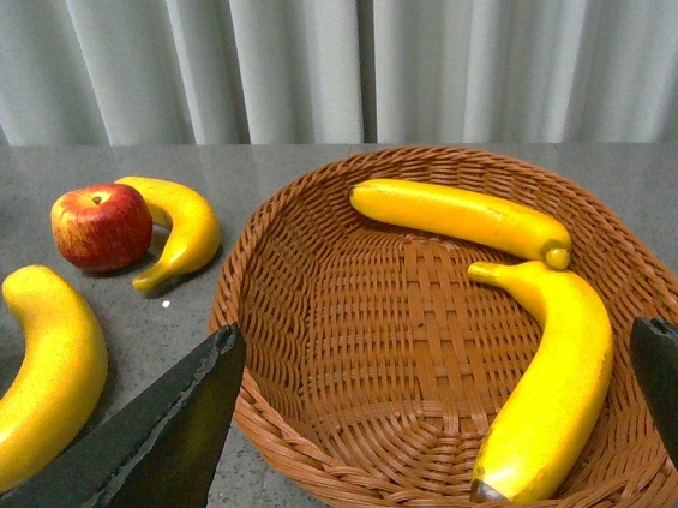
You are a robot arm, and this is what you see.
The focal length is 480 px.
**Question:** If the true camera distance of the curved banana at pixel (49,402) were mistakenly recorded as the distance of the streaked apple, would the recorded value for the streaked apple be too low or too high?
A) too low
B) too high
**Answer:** A)

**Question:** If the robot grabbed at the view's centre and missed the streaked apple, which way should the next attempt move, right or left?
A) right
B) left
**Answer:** B)

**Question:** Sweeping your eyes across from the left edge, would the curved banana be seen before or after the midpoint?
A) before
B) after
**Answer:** A)

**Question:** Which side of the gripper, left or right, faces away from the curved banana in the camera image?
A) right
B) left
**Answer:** A)

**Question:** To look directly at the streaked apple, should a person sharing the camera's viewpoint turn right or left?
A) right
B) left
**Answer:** B)

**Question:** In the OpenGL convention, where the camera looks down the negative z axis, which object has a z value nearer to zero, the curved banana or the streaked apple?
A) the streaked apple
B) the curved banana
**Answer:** B)

